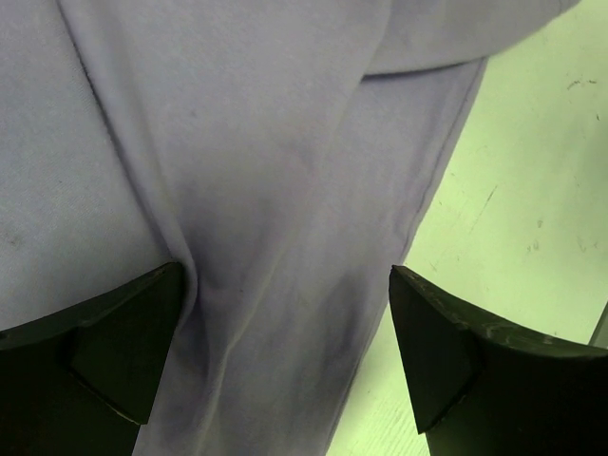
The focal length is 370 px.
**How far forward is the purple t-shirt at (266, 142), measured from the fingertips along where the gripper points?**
4.9 centimetres

